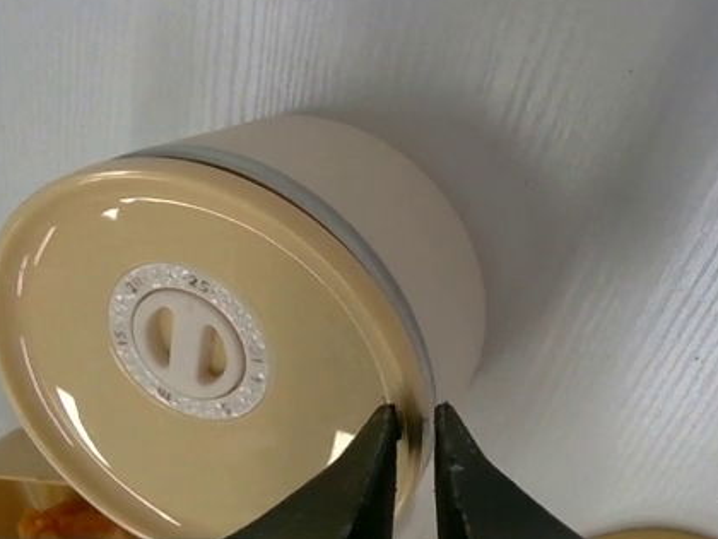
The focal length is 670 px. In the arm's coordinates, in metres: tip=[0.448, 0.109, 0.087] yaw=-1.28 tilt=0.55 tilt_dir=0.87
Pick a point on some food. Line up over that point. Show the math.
Food: at (70, 521)
Spot straight below the gripper: (451, 353)
Error right in the picture ≈ -0.184 m
Error up in the picture ≈ -0.129 m
Picture right, in the arm's axes = (cos(yaw), sin(yaw)) = (cos(-1.28), sin(-1.28)) = (0.287, -0.958)
Picture up, in the arm's axes = (-sin(yaw), cos(yaw)) = (0.958, 0.287)
Move = error right × picture right + error up × picture up = -0.184 × (0.287, -0.958) + (-0.129) × (0.958, 0.287) = (-0.176, 0.139) m
New position = tip + move = (0.448, 0.109) + (-0.176, 0.139) = (0.272, 0.248) m
Distance to move = √((-0.176)² + 0.139²) = 0.224 m
Lined up before the move (within 0.02 m)? 0.224 ≥ 0.02, so no
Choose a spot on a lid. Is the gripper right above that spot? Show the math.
Lid: at (195, 346)
Spot straight below the gripper: (451, 353)
Error right in the picture ≈ -0.053 m
Error up in the picture ≈ 0.008 m
Picture right, in the arm's axes = (cos(yaw), sin(yaw)) = (cos(-1.28), sin(-1.28)) = (0.287, -0.958)
Picture up, in the arm's axes = (-sin(yaw), cos(yaw)) = (0.958, 0.287)
Move = error right × picture right + error up × picture up = -0.053 × (0.287, -0.958) + 0.008 × (0.958, 0.287) = (-0.008, 0.053) m
New position = tip + move = (0.448, 0.109) + (-0.008, 0.053) = (0.440, 0.162) m
Distance to move = √((-0.008)² + 0.053²) = 0.054 m
Lined up (within 0.02 m)? 0.054 ≥ 0.02, so no
